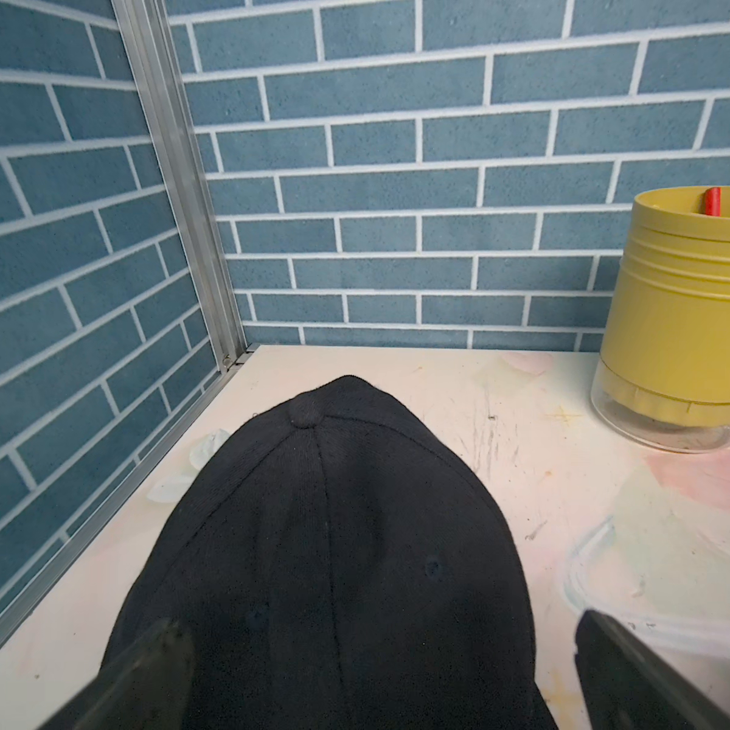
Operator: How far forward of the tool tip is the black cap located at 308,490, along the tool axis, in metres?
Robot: About 0.049 m along the axis.
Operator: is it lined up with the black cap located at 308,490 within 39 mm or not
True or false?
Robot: True.
